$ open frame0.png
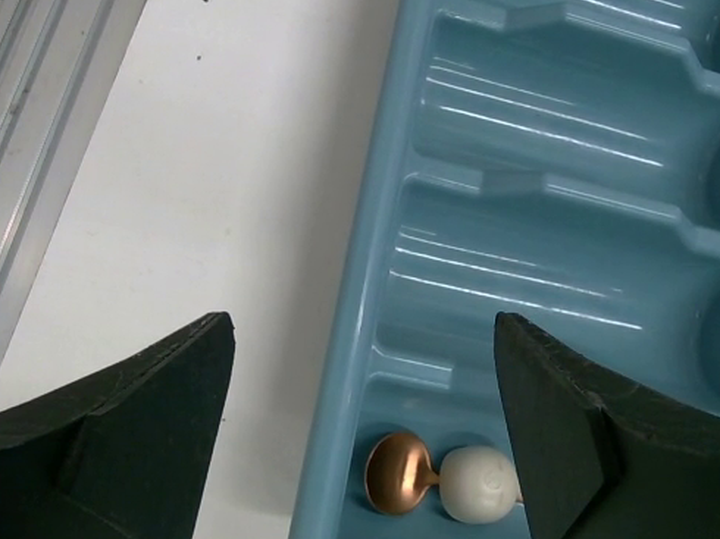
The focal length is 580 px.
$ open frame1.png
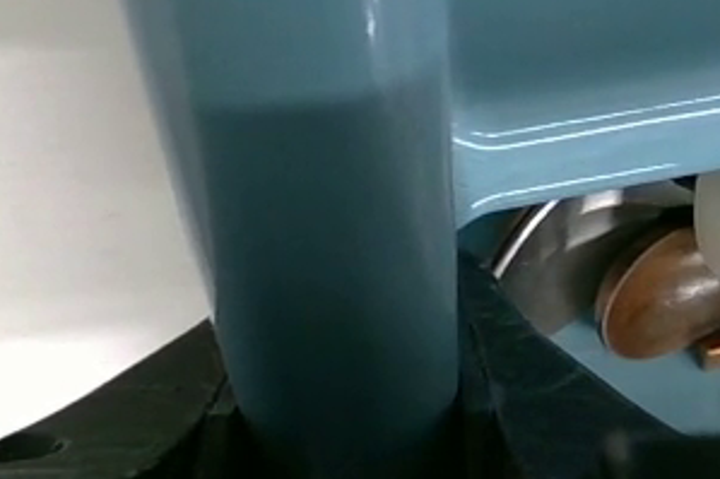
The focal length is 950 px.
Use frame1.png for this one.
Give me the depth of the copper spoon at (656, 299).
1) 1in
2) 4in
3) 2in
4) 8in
4
